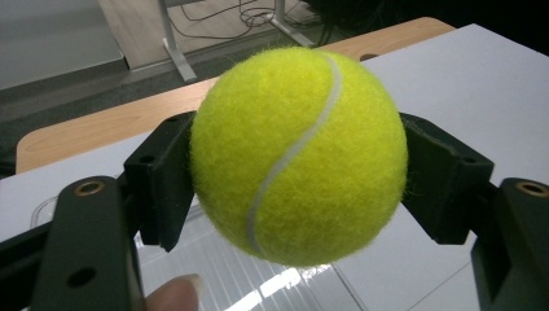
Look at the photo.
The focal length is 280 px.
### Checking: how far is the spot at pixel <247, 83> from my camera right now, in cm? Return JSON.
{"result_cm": 8.0}

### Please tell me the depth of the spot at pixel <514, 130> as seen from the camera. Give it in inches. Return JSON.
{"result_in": 14.3}

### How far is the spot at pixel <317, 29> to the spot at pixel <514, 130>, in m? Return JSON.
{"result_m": 1.929}

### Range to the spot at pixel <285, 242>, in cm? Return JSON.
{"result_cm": 8.1}

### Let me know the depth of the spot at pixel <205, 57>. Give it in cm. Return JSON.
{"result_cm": 180.2}

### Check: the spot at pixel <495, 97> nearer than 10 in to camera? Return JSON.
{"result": false}

